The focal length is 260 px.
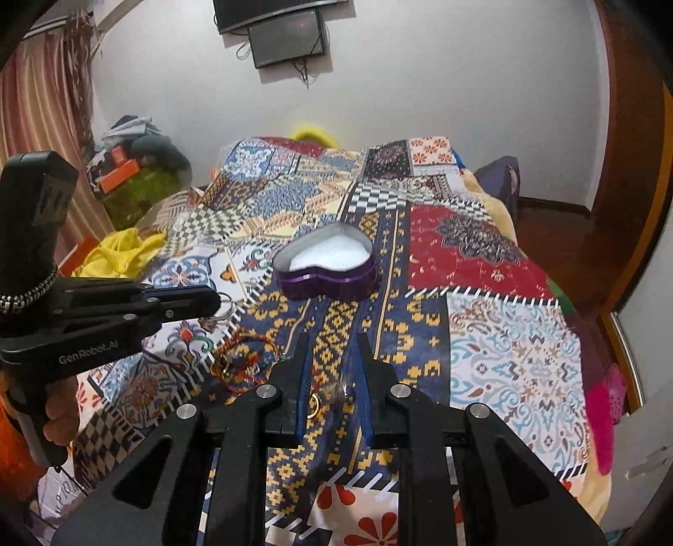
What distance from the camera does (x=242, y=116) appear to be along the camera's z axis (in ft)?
4.213

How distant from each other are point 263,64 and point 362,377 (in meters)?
1.519

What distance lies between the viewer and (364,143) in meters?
1.329

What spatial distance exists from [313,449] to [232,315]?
154 millimetres

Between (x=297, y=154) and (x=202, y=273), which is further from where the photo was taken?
(x=297, y=154)

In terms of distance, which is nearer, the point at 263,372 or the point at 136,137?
the point at 263,372

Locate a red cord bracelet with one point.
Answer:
(244, 361)

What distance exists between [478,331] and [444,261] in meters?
0.093

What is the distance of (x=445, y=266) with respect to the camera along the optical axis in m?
0.233

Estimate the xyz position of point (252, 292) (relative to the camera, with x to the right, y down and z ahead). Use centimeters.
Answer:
(-8.1, 1.6, 27.1)

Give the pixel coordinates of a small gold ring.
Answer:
[312, 406]

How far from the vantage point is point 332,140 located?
1324 millimetres

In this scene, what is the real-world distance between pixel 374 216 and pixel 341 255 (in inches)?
4.42

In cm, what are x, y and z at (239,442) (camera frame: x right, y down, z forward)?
(-2.2, 4.2, 5.4)

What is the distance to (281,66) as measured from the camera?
41.55 inches

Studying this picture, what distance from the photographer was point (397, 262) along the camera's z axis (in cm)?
25.6

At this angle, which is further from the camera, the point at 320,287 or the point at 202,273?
the point at 202,273

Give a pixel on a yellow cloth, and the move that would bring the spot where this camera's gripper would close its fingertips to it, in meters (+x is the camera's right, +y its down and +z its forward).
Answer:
(120, 252), offset (-0.585, -0.109, 0.427)

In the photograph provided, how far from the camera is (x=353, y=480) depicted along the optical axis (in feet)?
0.361

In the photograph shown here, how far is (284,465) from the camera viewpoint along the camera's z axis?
0.122m
